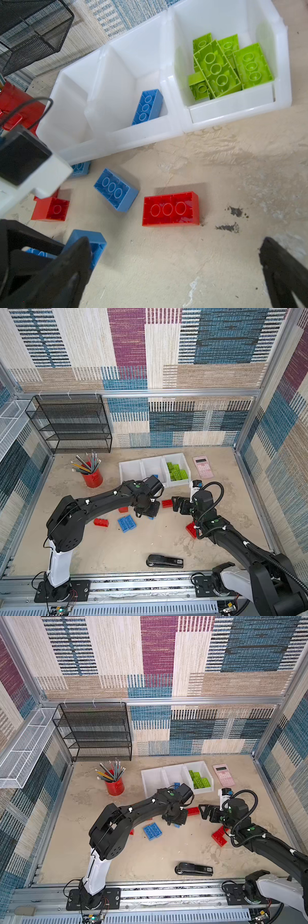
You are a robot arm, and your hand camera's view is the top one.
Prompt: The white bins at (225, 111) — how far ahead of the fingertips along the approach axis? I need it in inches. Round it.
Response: 5 in.

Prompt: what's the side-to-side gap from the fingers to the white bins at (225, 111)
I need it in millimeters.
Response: 59 mm right or so.

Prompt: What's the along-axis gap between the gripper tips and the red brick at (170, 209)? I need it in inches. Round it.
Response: Approximately 4 in.

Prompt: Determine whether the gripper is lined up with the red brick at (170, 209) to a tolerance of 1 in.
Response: no

